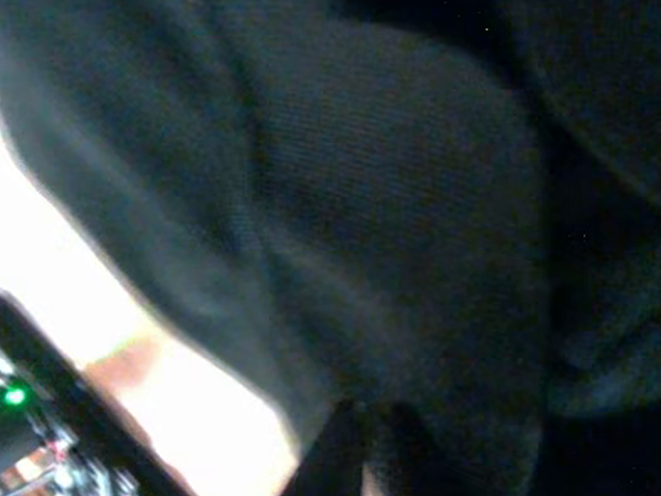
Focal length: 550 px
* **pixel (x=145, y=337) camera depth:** 0.32 metres
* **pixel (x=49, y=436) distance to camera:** 0.45 metres
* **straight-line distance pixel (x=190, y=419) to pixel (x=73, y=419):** 0.16 metres
